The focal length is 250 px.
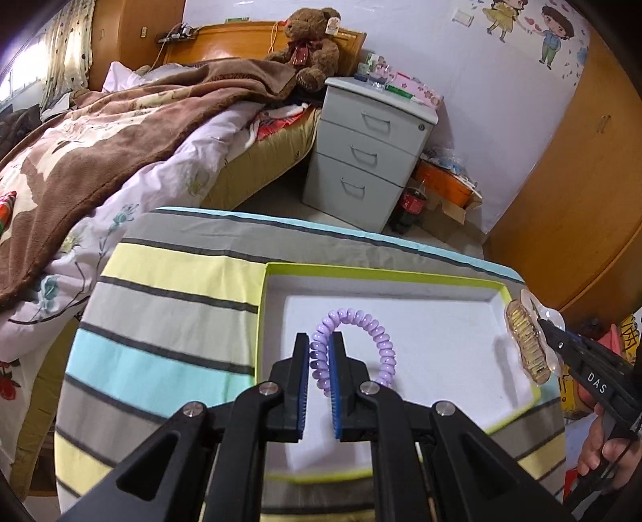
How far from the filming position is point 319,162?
3.001 ft

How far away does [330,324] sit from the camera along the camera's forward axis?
0.136m

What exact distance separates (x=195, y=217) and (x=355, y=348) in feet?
0.701

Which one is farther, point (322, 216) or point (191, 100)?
point (322, 216)

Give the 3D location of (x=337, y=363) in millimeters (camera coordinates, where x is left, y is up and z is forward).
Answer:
(-8, -33, 91)

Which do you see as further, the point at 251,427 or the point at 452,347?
the point at 452,347

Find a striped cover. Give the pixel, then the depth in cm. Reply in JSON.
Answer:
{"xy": [169, 321], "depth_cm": 17.2}

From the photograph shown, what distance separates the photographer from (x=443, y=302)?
0.800ft

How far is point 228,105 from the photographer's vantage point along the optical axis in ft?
1.698

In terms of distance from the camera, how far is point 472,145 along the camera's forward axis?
3.132 feet

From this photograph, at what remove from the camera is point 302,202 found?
1.094 metres

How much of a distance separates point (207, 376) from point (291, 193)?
1070mm

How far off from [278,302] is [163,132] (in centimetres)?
60.7

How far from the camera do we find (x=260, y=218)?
26.1 cm

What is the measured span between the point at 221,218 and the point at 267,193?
0.896 m

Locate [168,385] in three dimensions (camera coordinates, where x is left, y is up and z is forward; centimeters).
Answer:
(10.9, -7.9, 14.3)

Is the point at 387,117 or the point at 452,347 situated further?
the point at 387,117

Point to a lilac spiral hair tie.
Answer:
[375,333]

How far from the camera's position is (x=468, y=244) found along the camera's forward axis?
124.4 centimetres
